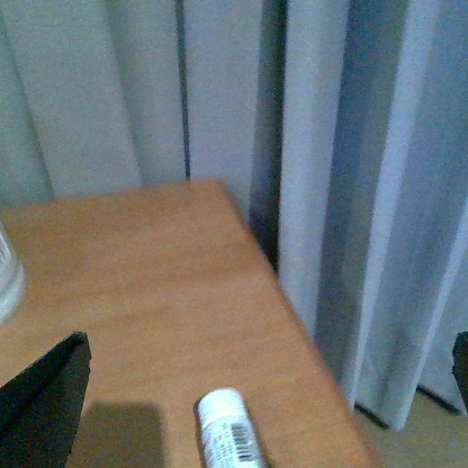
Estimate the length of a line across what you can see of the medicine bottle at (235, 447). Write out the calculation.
Physical span ≈ 3.2 cm
Opposite edges: (202, 457), (258, 441)
Span in pixels = sqrt((258 - 202)^2 + (457 - 441)^2) = 58 px
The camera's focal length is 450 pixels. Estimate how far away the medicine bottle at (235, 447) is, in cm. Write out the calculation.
Distance = focal length * physical span / span in pixels = 450 * 3.2 / 58 = 24.8 cm
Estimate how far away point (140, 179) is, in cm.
51.2
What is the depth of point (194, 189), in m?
0.51
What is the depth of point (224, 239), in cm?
43.8
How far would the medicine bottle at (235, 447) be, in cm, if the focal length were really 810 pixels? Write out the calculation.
Distance = focal length * physical span / span in pixels = 810 * 3.2 / 58 = 44.7 cm
